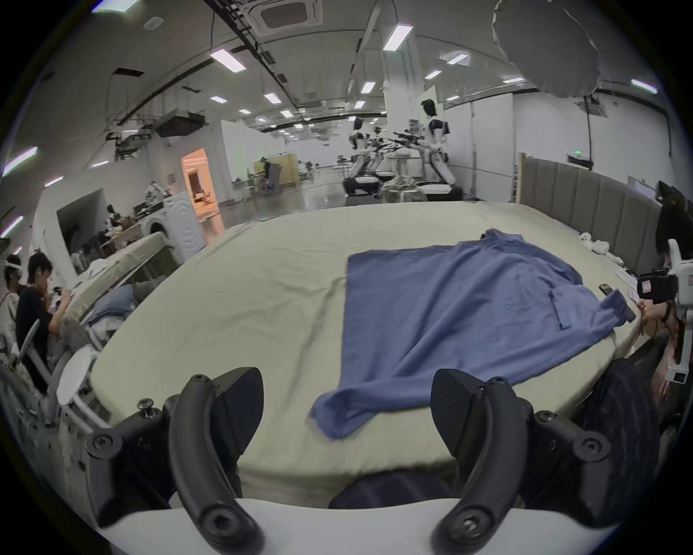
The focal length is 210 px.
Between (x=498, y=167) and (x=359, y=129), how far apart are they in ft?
8.413

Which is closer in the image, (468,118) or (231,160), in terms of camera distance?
(468,118)

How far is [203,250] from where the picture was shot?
83.1 centimetres

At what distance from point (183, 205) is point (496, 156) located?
436.7 cm

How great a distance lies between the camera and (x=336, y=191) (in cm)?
491.1

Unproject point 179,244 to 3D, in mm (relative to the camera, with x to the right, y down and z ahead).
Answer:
(-1989, -408, 1897)

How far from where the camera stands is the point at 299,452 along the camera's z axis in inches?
6.81

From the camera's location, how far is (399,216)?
0.861 metres

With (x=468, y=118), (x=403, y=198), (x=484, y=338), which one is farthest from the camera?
(x=468, y=118)

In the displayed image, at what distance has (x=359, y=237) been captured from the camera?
0.679 meters

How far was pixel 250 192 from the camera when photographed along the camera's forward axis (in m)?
6.323

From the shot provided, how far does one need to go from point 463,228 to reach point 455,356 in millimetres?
590

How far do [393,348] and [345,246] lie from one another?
402mm

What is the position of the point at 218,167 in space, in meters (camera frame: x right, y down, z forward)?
(-4.394, -3.807, 5.462)

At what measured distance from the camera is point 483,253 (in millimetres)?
486

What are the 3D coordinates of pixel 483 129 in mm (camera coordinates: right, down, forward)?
(2146, -2345, 2167)

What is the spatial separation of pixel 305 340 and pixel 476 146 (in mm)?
3899

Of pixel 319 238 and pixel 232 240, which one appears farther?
pixel 232 240

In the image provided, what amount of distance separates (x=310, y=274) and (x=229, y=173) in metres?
7.366

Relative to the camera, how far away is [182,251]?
6.371ft

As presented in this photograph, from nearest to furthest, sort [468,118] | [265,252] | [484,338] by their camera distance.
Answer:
[484,338], [265,252], [468,118]

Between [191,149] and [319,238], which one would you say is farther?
[191,149]

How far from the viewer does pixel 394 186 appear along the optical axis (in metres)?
1.559
